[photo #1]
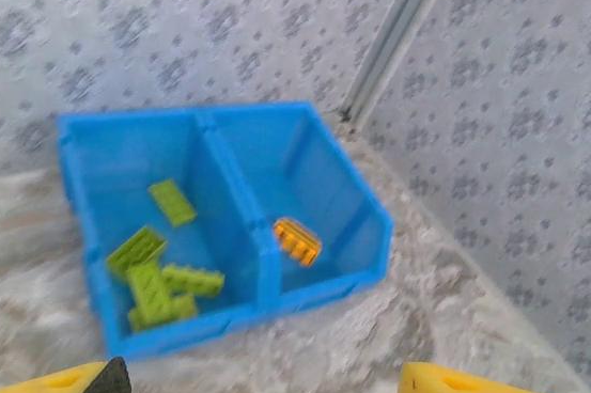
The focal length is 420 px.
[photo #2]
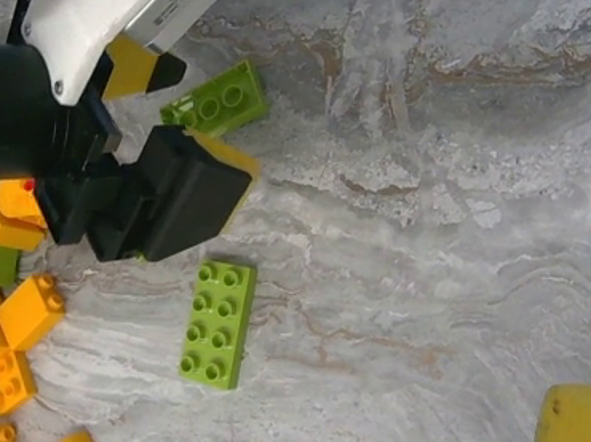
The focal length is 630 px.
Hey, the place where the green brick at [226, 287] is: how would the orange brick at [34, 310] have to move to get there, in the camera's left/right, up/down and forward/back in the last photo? right by 12.0 cm, up by 2.4 cm, back by 5.8 cm
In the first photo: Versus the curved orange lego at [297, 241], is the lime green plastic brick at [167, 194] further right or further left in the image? left
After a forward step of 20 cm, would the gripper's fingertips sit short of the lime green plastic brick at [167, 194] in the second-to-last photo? yes
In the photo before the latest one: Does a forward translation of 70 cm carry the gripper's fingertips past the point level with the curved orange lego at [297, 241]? yes
